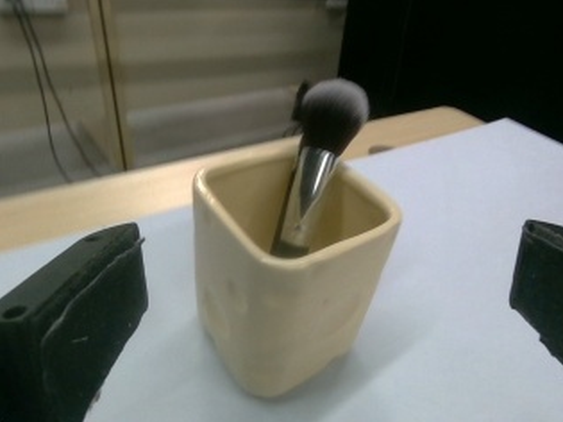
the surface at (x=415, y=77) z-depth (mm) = 1364
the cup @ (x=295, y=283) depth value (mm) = 152
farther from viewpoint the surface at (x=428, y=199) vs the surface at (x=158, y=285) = surface at (x=428, y=199)
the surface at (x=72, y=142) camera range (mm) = 1302
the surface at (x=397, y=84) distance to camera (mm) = 1449
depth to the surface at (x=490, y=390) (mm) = 232
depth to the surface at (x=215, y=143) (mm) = 1714
